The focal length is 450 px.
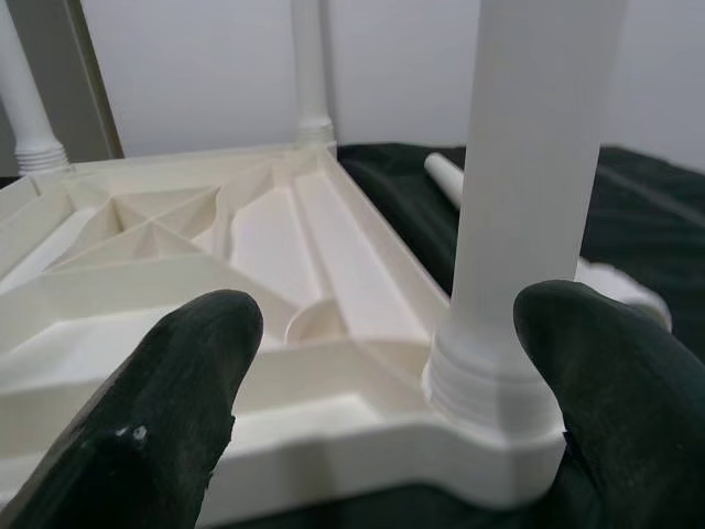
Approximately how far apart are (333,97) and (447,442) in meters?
0.515

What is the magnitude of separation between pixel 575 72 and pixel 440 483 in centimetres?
14.4

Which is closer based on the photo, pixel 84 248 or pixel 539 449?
pixel 539 449

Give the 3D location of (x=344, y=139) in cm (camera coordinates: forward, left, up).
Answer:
(61.2, 1.2, 15.6)

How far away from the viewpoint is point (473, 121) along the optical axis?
14.1 cm

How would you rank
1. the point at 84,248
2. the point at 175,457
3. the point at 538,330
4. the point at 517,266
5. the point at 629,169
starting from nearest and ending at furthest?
the point at 175,457
the point at 538,330
the point at 517,266
the point at 84,248
the point at 629,169

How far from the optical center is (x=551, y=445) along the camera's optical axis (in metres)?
0.152

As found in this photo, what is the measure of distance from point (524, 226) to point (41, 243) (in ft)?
1.297

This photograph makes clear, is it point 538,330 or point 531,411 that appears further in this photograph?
point 531,411

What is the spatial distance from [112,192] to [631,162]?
63.6cm

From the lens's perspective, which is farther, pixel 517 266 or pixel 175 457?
pixel 517 266

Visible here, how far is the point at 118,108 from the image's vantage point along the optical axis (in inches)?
24.58

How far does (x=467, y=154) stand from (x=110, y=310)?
246mm

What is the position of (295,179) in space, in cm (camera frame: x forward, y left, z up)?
(53.2, 6.8, 8.9)

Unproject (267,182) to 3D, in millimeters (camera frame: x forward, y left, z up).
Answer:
(509, 98, 81)

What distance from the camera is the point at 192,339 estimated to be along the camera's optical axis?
2.84 inches

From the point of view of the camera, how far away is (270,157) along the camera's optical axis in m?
0.529

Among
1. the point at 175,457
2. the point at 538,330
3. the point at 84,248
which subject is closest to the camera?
the point at 175,457

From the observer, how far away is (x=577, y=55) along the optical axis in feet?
0.393

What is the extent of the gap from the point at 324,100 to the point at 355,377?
461 millimetres

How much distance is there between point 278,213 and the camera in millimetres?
442

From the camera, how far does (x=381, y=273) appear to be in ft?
0.967

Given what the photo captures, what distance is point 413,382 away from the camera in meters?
0.190
